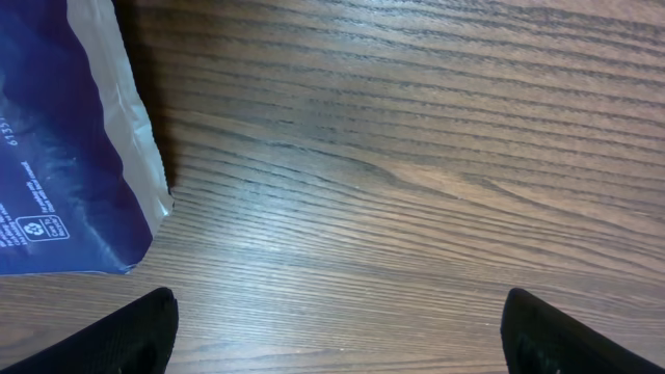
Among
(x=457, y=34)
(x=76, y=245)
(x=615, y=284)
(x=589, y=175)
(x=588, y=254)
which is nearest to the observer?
(x=76, y=245)

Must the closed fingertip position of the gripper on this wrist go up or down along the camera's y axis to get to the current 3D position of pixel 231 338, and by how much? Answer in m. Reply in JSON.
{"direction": "down", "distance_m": 0.071}

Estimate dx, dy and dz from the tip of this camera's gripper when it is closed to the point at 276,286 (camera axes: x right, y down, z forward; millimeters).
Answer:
(-34, 27, 113)

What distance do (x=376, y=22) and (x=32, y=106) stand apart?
4.44 inches

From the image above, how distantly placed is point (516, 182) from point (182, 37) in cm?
17.5

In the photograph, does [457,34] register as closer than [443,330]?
Yes

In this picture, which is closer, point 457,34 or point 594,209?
point 457,34

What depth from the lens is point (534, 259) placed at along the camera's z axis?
0.721ft

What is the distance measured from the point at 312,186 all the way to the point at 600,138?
0.150 m

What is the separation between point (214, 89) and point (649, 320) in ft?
1.226

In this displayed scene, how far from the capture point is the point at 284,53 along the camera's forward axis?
0.441 feet

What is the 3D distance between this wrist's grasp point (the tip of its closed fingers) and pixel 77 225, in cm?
8.2

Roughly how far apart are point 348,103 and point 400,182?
0.169 ft

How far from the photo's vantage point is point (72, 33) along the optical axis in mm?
88

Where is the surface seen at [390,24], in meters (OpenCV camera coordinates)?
(0.022, -0.064, 0.132)

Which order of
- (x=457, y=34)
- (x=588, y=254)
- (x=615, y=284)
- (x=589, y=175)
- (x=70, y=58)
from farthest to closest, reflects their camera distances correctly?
1. (x=615, y=284)
2. (x=588, y=254)
3. (x=589, y=175)
4. (x=457, y=34)
5. (x=70, y=58)

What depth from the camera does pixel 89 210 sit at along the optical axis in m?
0.103

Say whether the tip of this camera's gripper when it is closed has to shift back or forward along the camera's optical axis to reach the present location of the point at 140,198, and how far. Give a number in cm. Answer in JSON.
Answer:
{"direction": "forward", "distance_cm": 2.6}

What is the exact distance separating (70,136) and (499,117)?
16.7 centimetres

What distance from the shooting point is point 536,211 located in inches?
7.72

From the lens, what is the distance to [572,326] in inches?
2.80

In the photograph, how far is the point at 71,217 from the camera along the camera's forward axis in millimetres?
101

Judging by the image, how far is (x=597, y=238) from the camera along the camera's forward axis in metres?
0.215

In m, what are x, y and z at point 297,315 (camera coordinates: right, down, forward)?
(-0.024, 0.086, 0.227)

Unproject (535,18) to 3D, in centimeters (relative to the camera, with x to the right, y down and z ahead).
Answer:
(8.2, -6.9, 13.7)

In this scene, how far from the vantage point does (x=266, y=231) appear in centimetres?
18.4
